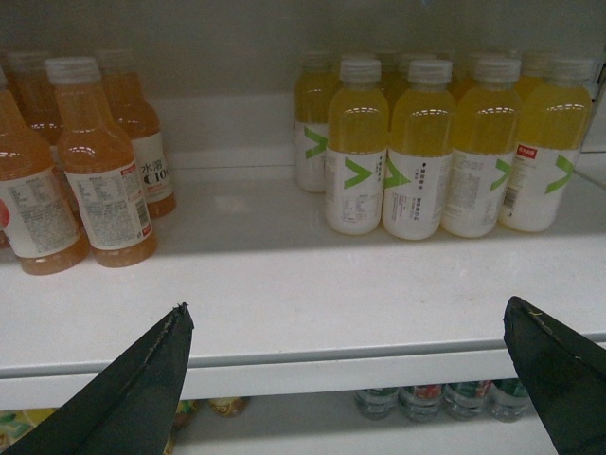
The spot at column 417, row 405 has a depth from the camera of 54.3 cm.
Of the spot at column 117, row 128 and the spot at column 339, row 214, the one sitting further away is the spot at column 339, row 214.
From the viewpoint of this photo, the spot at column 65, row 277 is 38.5 cm away.
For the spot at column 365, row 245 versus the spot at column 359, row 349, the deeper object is the spot at column 365, row 245.
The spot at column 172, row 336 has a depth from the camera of 8.6 cm.
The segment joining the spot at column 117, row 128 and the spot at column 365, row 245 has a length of 27.8 cm.
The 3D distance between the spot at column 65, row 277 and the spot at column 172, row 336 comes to 37.1 cm.
